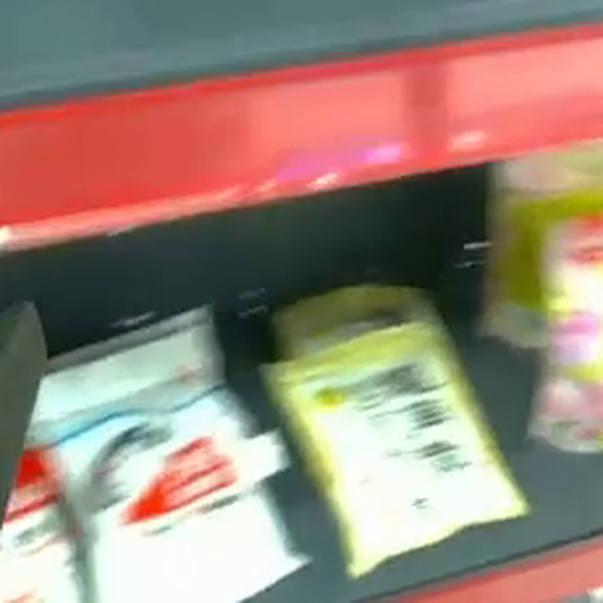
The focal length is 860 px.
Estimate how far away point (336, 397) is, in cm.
66.1
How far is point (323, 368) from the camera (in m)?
0.684
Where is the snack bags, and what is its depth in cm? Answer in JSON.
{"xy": [394, 428], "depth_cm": 64.4}
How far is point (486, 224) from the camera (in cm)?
75.7
